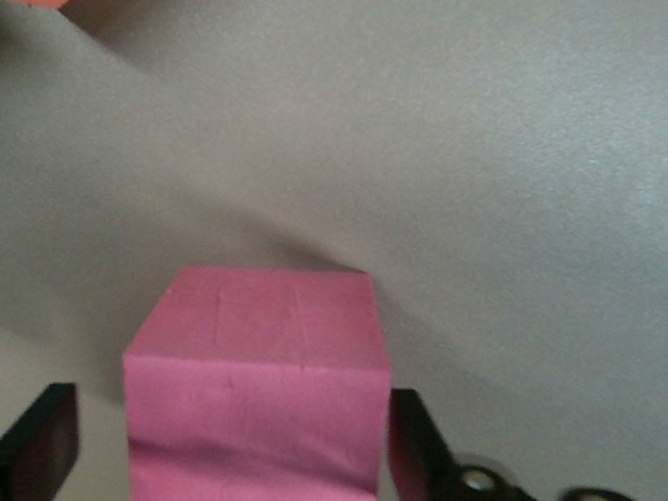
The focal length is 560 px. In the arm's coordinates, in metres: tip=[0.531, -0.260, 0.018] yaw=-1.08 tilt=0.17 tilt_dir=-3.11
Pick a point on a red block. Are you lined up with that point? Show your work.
Red block: pixel (256, 412)
Spot straight below the gripper: (233, 419)
Offset right in the image ≈ 0.011 m
Offset up in the image ≈ 0.026 m
Image right, in the arm's axes = (cos(yaw), sin(yaw)) = (cos(-1.08), sin(-1.08)) = (0.471, -0.882)
Image up, in the arm's axes = (-sin(yaw), cos(yaw)) = (0.882, 0.471)
Move = offset right · image right + offset up · image up = 0.011 · (0.471, -0.882) + 0.026 · (0.882, 0.471) = (0.028, 0.003) m
New position = tip + move = (0.531, -0.260) + (0.028, 0.003) = (0.559, -0.257) m
Distance to move = √(0.028² + 0.003²) = 0.028 m
Lined up (within 0.02 m)? 0.028 ≥ 0.02, so no
